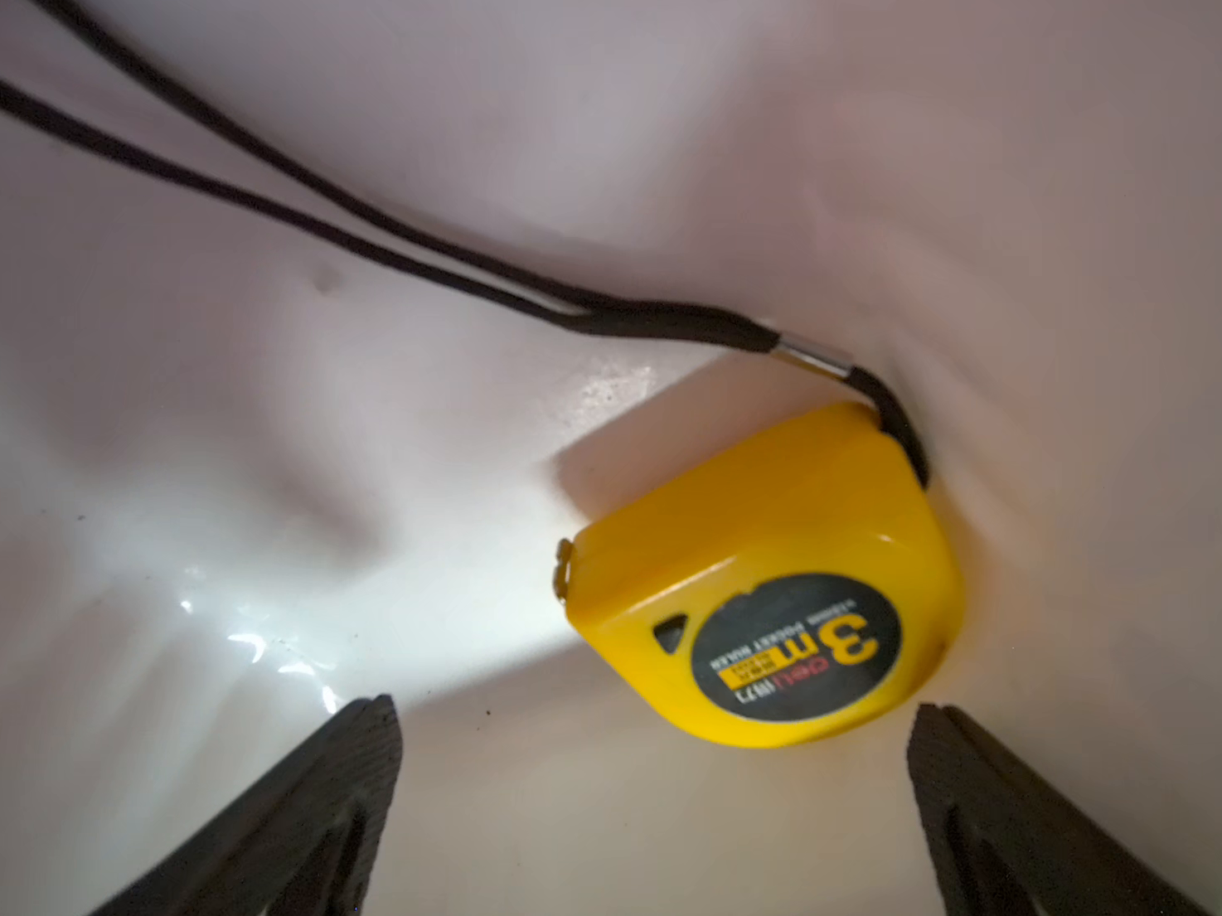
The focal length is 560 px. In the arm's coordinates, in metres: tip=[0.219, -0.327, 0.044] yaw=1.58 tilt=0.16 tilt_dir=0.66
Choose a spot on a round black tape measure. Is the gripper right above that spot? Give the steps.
Round black tape measure: pixel (797, 644)
Where the gripper would land: (656, 685)
Gap right in the image: about 0.025 m
Gap up in the image: about 0.008 m
Image right, in the arm's axes = (cos(yaw), sin(yaw)) = (cos(1.58), sin(1.58)) = (-0.009, 1.000)
Image up, in the arm's axes = (-sin(yaw), cos(yaw)) = (-1.000, -0.009)
Move = gap right * image right + gap up * image up = 0.025 * (-0.009, 1.000) + 0.008 * (-1.000, -0.009) = (-0.008, 0.025) m
Target = tip + move = (0.219, -0.327) + (-0.008, 0.025) = (0.211, -0.302) m
Length of the move = sqrt((-0.008)^2 + 0.025^2) = 0.026 m
Lined up (within 0.02 m)? 0.026 >= 0.02, so no
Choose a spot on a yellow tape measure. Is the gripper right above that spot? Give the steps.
Yellow tape measure: pixel (763, 592)
Where the gripper would land: (656, 685)
Gap right in the image: about 0.018 m
Gap up in the image: about 0.021 m
Image right, in the arm's axes = (cos(yaw), sin(yaw)) = (cos(1.58), sin(1.58)) = (-0.009, 1.000)
Image up, in the arm's axes = (-sin(yaw), cos(yaw)) = (-1.000, -0.009)
Move = gap right * image right + gap up * image up = 0.018 * (-0.009, 1.000) + 0.021 * (-1.000, -0.009) = (-0.021, 0.018) m
Target = tip + move = (0.219, -0.327) + (-0.021, 0.018) = (0.198, -0.309) m
Length of the move = sqrt((-0.021)^2 + 0.018^2) = 0.028 m
Lined up (within 0.02 m)? 0.028 >= 0.02, so no
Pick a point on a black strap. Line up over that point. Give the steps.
Black strap: pixel (593, 312)
Where the gripper would land: (656, 685)
Gap right in the image: about -0.007 m
Gap up in the image: about 0.061 m
Image right, in the arm's axes = (cos(yaw), sin(yaw)) = (cos(1.58), sin(1.58)) = (-0.009, 1.000)
Image up, in the arm's axes = (-sin(yaw), cos(yaw)) = (-1.000, -0.009)
Move = gap right * image right + gap up * image up = -0.007 * (-0.009, 1.000) + 0.061 * (-1.000, -0.009) = (-0.061, -0.008) m
Target = tip + move = (0.219, -0.327) + (-0.061, -0.008) = (0.158, -0.335) m
Length of the move = sqrt((-0.061)^2 + (-0.008)^2) = 0.062 m
Lined up before the move (within 0.02 m)? 0.062 >= 0.02, so no
